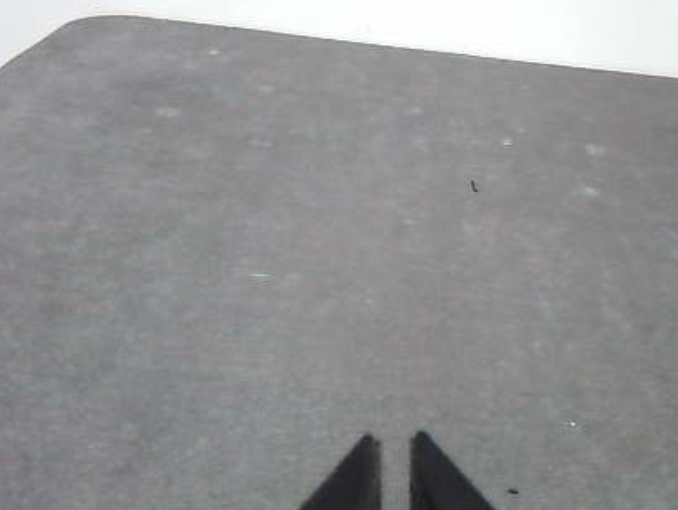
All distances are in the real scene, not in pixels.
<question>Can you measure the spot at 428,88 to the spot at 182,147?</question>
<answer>226 mm</answer>
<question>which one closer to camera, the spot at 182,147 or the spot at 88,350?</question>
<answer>The spot at 88,350</answer>
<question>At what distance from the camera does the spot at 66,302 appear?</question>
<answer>347 mm</answer>
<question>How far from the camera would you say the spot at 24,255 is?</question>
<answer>376 mm</answer>
